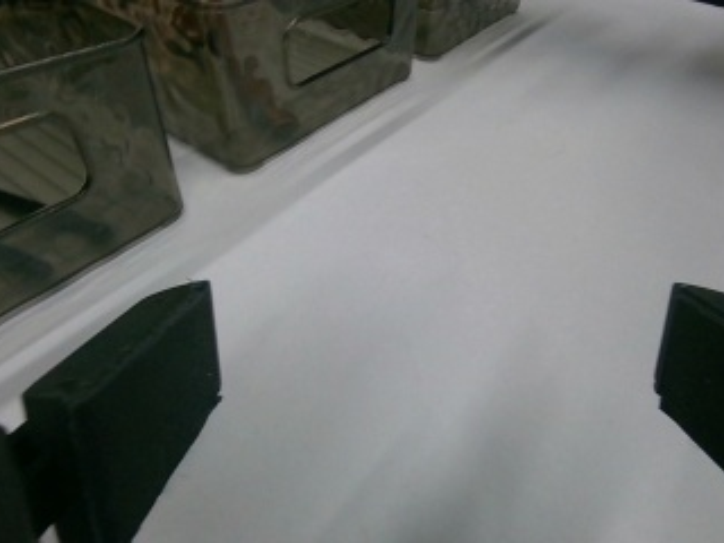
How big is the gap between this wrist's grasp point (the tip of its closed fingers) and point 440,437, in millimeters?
60

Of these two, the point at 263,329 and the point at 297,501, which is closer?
the point at 297,501

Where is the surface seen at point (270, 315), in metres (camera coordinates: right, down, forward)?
(-0.033, 0.016, 0.183)

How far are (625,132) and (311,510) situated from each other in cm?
27.2

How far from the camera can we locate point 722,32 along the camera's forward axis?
15.85 inches

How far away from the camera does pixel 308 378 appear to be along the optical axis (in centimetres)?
16.5

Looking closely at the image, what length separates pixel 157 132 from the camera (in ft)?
0.624

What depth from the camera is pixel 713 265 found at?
0.209 meters

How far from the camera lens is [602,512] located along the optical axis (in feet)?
0.449

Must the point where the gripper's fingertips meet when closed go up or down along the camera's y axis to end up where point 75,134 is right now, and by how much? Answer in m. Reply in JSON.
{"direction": "up", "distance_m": 0.052}

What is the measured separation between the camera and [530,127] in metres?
0.282

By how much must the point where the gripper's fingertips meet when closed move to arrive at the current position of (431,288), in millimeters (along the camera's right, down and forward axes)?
(11, -1, 82)

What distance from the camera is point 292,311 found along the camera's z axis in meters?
0.185

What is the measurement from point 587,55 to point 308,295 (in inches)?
11.97

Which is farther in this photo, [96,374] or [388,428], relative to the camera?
[388,428]

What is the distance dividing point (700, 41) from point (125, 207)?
44.7 cm

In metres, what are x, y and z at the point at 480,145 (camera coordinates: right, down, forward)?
(0.066, -0.069, 0.268)

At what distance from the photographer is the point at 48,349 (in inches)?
6.72

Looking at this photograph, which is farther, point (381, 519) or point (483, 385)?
point (483, 385)

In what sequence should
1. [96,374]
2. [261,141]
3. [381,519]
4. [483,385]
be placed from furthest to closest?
[261,141], [483,385], [381,519], [96,374]

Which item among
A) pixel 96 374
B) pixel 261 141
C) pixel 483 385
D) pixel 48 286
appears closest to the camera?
pixel 96 374

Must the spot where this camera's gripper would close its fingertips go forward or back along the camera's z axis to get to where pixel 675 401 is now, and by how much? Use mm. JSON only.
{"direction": "back", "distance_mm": 31}

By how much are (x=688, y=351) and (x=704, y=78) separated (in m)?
0.362

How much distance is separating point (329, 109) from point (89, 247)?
0.137 m

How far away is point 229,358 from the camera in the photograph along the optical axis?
170 mm

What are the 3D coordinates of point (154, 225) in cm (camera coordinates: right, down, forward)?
(-8.5, -1.9, 20.9)

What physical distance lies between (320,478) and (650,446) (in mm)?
105
